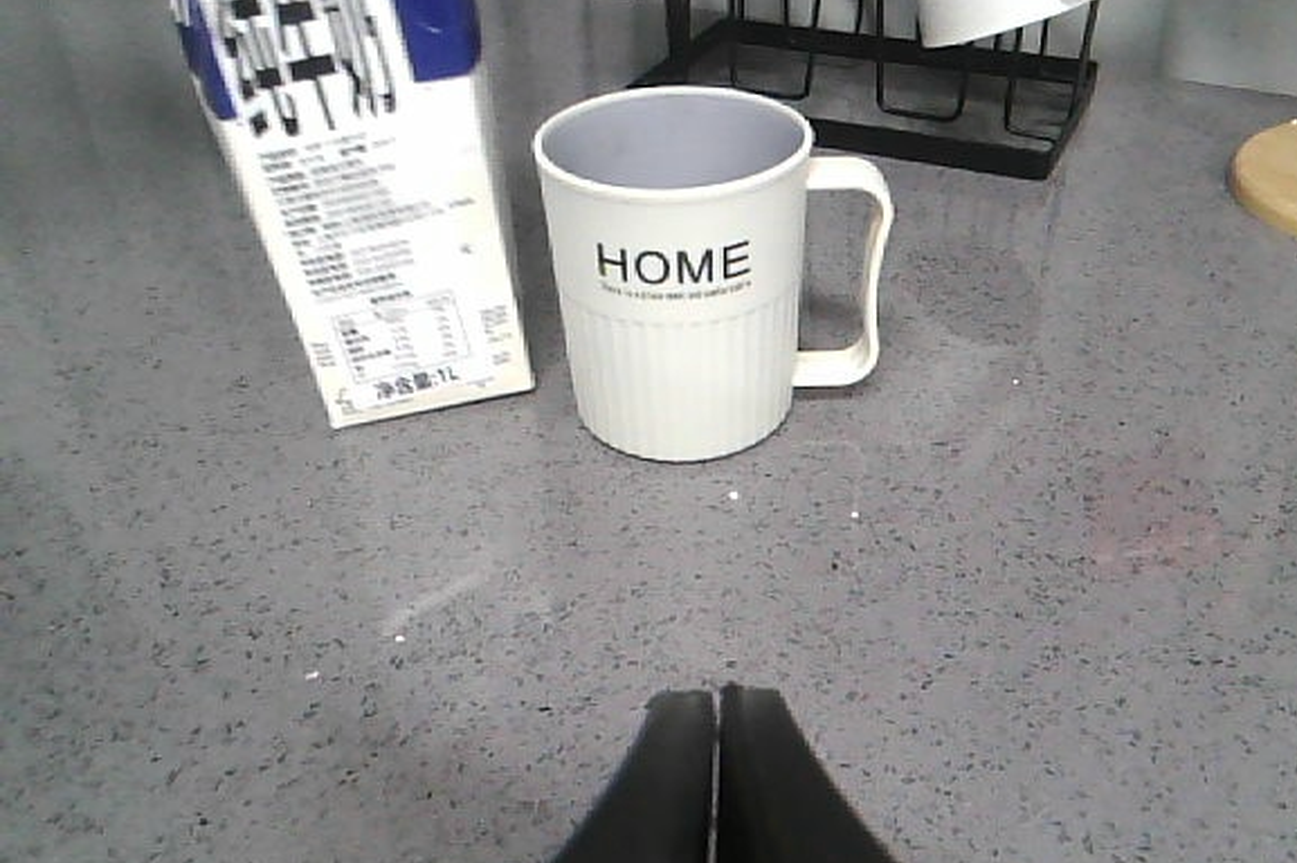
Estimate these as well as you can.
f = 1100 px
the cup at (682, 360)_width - 10 centimetres
